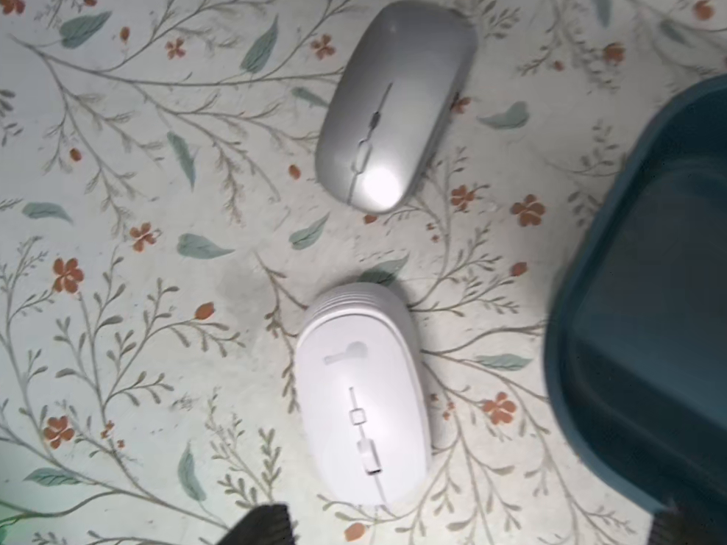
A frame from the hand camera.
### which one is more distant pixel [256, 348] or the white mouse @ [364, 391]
pixel [256, 348]

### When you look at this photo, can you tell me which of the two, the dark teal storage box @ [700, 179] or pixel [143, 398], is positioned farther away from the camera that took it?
pixel [143, 398]

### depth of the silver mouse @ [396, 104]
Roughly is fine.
244 millimetres

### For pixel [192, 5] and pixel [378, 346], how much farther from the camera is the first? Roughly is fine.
78 millimetres

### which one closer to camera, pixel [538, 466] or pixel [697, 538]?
pixel [697, 538]

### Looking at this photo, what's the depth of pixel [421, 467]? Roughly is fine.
232 millimetres

